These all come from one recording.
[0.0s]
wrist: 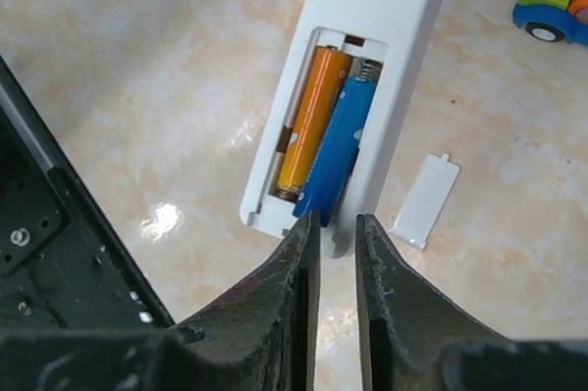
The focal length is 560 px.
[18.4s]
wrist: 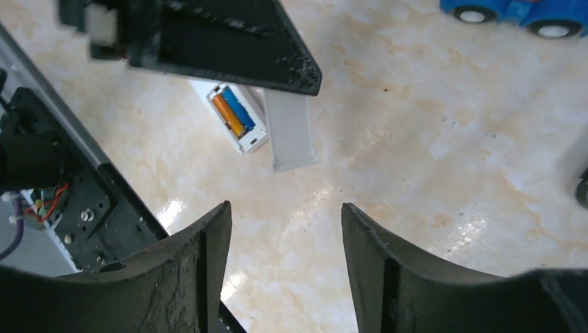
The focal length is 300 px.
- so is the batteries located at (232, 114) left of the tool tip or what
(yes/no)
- Yes
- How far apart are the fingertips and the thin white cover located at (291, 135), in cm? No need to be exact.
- 4 cm
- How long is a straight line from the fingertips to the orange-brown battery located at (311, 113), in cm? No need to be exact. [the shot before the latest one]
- 3 cm
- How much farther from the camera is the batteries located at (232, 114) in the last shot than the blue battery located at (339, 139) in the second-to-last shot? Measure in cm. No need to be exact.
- 11 cm
